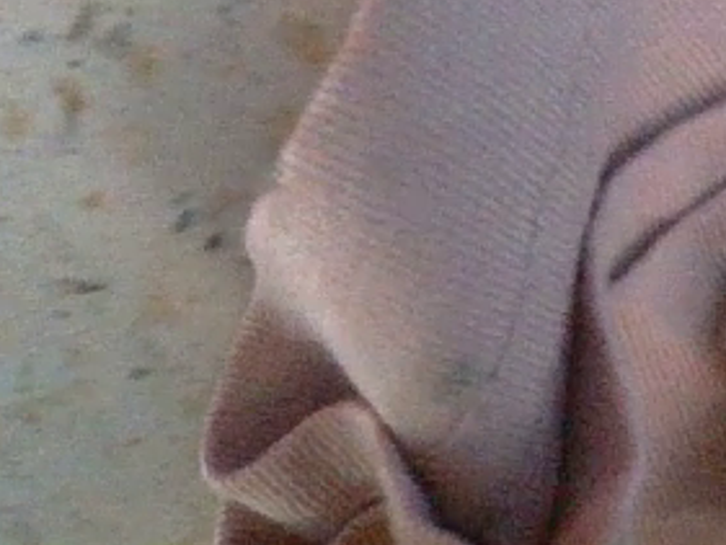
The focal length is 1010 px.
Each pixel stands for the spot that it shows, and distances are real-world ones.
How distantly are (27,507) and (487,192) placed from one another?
1.74 inches

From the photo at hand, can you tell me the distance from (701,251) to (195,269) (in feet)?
0.15

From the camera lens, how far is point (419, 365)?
0.07 m

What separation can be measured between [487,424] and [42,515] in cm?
3.6

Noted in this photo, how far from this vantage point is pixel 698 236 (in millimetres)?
91

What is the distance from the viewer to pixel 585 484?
0.08m

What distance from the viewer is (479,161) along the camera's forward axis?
7.7 centimetres

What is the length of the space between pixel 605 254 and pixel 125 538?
0.05 metres

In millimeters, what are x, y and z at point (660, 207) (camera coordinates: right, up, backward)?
(27, 6, -89)

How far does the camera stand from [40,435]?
0.264 ft

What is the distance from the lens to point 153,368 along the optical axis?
81mm

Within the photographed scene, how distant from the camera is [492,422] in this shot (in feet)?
0.25

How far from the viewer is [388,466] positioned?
75 mm

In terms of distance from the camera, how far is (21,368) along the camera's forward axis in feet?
0.26

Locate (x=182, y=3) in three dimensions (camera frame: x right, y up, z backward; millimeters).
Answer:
(-13, 20, -75)

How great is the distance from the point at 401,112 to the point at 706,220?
0.03 meters

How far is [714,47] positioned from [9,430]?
6.7cm

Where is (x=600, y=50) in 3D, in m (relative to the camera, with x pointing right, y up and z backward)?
(0.020, 0.019, -0.083)
